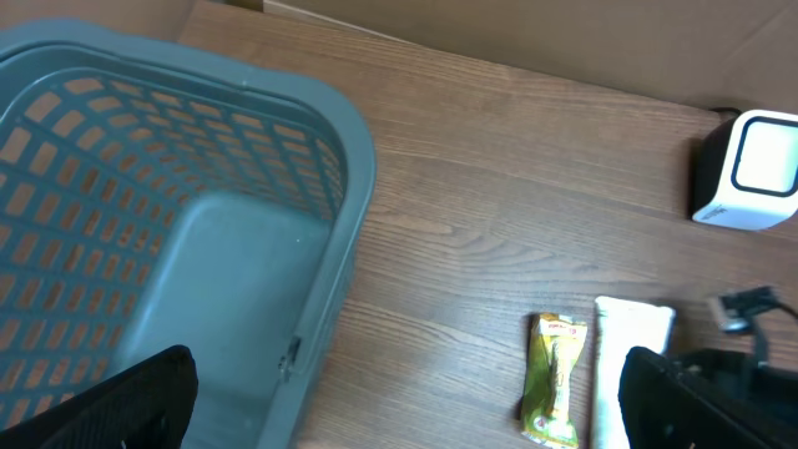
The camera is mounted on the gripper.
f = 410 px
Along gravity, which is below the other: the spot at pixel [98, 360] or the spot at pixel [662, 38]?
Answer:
spot at pixel [98, 360]
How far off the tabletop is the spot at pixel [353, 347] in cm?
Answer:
0.0
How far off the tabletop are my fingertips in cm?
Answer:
40.6
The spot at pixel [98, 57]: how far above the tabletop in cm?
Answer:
27.1
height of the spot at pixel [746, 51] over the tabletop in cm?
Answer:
9.9
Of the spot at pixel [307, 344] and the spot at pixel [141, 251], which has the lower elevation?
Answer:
spot at pixel [141, 251]
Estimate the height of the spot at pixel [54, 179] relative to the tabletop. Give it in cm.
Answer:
19.8
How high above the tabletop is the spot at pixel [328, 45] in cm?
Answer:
0.0
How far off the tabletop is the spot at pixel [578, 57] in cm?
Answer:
3.0
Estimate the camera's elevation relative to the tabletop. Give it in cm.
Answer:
50.7
